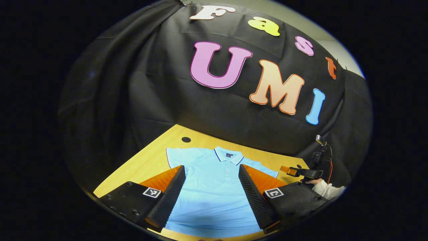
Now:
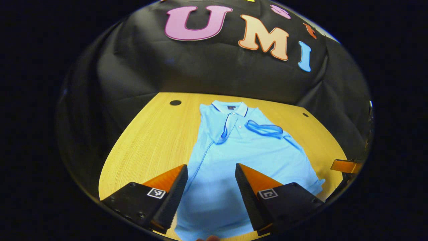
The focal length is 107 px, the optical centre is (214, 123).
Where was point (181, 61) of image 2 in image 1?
[199, 105]
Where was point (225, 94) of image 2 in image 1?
[229, 140]
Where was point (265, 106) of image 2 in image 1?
[261, 157]
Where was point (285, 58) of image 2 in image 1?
[292, 112]
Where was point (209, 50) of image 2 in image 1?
[224, 101]
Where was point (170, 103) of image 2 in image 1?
[182, 138]
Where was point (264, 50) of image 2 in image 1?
[273, 105]
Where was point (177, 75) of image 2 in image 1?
[193, 116]
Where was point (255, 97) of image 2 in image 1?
[255, 147]
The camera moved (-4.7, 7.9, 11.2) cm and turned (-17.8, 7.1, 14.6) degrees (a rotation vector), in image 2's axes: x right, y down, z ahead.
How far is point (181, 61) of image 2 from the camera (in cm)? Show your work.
Same point in image 1: (199, 105)
Lens distortion: too large to triangulate
Depth by eye ≈ 42.0 cm
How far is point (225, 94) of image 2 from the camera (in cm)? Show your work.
Same point in image 1: (229, 140)
Lens distortion: too large to triangulate
Depth by eye ≈ 56.6 cm
